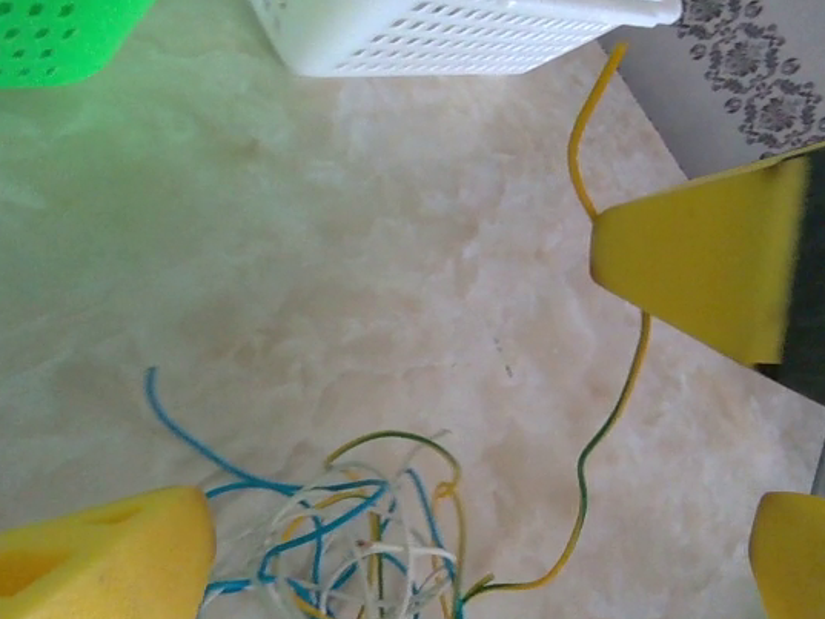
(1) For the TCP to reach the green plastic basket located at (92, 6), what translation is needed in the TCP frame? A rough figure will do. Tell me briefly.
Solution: 11 cm left, 7 cm up and 12 cm forward from the fingertips.
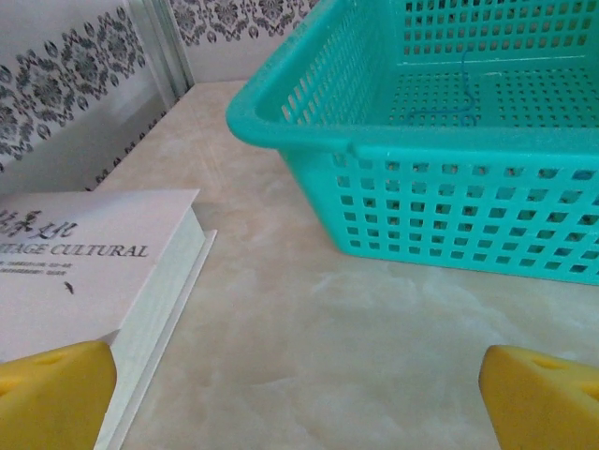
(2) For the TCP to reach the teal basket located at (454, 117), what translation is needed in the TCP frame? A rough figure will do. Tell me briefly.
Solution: 14 cm right, 2 cm up and 26 cm forward from the fingertips.
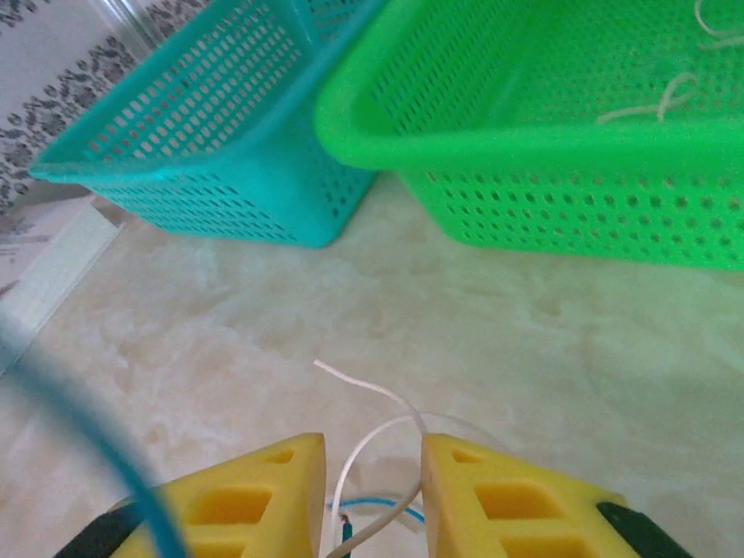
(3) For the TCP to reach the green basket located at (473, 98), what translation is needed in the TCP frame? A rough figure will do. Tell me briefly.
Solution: 7 cm right, 5 cm up and 25 cm forward from the fingertips.
